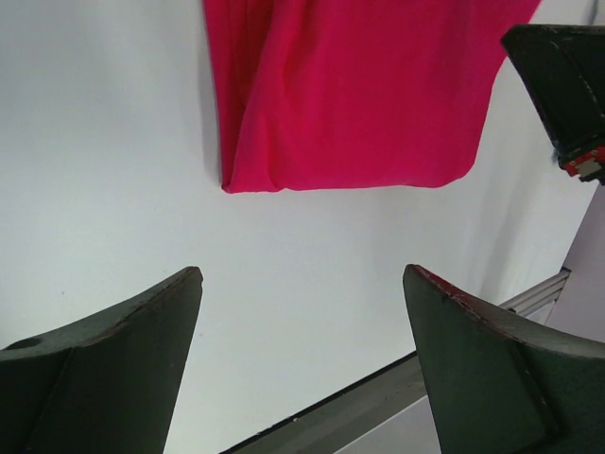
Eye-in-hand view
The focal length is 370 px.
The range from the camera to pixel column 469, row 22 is 27.0 centimetres.
